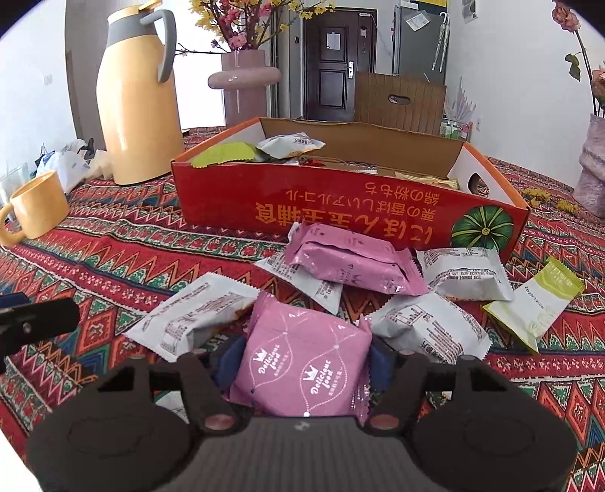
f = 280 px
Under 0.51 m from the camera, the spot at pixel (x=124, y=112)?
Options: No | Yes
Yes
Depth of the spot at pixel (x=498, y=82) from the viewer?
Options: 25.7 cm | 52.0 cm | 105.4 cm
105.4 cm
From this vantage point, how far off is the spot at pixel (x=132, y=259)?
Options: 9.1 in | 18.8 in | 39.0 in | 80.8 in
9.1 in
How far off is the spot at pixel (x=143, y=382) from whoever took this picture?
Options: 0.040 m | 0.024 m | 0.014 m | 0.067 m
0.067 m
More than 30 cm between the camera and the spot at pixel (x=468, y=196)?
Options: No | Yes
No
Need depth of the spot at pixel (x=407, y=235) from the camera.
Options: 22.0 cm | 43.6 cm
22.0 cm
